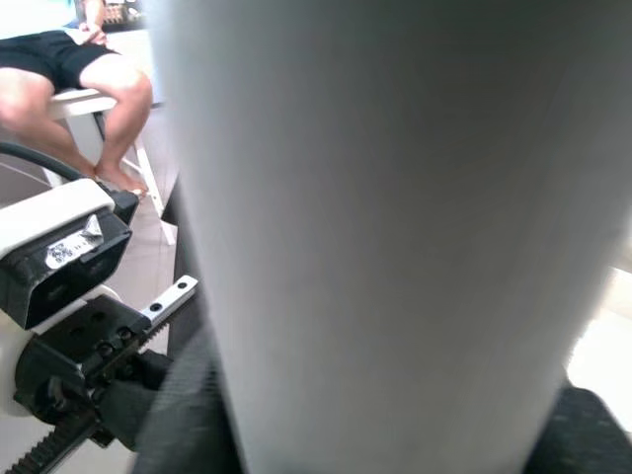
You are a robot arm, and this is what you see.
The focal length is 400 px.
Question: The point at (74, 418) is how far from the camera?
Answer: About 6.7 inches.

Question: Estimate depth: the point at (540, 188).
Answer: About 1.8 inches.

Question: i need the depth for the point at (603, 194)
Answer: About 1.8 inches.

